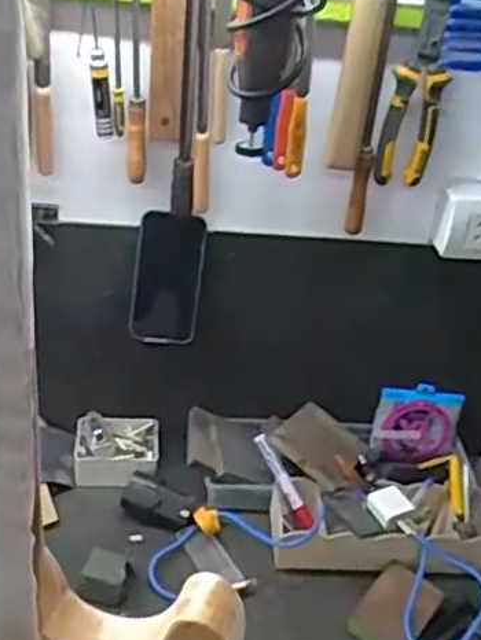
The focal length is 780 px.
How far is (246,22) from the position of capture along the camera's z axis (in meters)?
0.566

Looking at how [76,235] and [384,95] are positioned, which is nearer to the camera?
[384,95]

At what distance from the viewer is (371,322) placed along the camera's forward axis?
1.001 metres

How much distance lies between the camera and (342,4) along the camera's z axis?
2.363 feet

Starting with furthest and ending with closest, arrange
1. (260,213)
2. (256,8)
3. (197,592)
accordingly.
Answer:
1. (260,213)
2. (256,8)
3. (197,592)

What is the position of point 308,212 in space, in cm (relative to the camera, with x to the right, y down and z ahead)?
(7.6, -12.1, 86.8)

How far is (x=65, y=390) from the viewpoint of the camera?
1.007m

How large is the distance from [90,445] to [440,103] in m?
0.590

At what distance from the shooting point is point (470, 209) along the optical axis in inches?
33.33

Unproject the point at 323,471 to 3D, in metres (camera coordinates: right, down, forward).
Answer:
(0.100, 0.182, 0.947)

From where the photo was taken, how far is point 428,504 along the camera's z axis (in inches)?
37.61

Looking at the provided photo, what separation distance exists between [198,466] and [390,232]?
365 millimetres

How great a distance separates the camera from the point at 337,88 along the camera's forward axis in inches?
29.95

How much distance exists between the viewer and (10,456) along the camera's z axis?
38.2 centimetres

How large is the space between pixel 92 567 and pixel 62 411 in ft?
0.729

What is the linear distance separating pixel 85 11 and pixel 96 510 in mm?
583

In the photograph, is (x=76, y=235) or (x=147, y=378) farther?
(x=147, y=378)

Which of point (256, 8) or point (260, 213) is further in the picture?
point (260, 213)

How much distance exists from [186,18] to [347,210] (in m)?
0.279

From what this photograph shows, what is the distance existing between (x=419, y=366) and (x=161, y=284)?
1.205ft

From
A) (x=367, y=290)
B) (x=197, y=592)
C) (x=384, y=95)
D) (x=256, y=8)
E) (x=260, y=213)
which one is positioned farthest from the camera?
(x=367, y=290)

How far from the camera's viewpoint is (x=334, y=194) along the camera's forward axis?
849 millimetres

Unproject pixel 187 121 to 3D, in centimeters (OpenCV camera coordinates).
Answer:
(-5.3, -20.1, 78.2)
